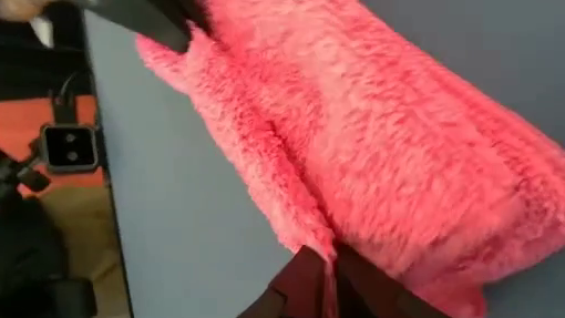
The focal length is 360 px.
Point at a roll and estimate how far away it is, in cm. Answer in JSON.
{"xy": [305, 218], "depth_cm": 10.5}
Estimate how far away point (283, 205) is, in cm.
10.8
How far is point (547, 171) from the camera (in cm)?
8.2
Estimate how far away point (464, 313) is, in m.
0.098
